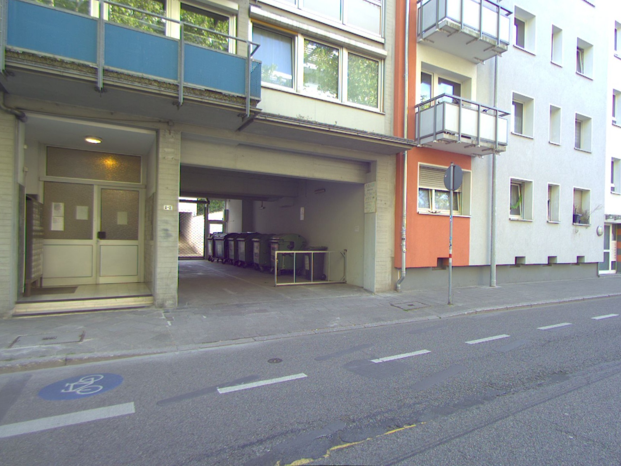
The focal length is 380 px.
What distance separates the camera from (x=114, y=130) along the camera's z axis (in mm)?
7830

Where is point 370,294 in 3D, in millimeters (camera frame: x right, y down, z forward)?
(1487, 1461, 9388)

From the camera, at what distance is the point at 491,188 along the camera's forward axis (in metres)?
11.6

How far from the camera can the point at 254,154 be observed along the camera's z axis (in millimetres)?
9057

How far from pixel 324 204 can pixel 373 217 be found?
9.99ft

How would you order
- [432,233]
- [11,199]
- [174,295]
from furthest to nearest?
[432,233] > [174,295] > [11,199]

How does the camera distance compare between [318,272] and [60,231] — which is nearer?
[60,231]

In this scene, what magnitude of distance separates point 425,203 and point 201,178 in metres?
7.37

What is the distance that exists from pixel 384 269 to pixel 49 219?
7.99 metres

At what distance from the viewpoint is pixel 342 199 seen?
1171cm

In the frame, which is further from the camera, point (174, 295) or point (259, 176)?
point (259, 176)

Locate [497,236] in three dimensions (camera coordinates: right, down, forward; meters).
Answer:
(6.07, 0.11, 12.03)

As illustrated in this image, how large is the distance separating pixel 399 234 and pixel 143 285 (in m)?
6.49

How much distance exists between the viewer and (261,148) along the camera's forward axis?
913cm

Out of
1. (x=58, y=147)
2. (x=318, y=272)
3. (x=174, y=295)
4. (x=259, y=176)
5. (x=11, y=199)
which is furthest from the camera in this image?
(x=259, y=176)

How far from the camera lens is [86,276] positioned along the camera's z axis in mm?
9279

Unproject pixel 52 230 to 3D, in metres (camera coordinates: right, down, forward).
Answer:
(-5.78, -0.06, 8.97)

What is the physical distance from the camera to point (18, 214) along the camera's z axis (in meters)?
7.11

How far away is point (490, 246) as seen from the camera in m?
11.5

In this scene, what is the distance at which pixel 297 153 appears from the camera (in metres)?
9.53

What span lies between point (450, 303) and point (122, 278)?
784 cm

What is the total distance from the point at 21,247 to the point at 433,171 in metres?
9.90

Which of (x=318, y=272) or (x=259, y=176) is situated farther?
(x=259, y=176)
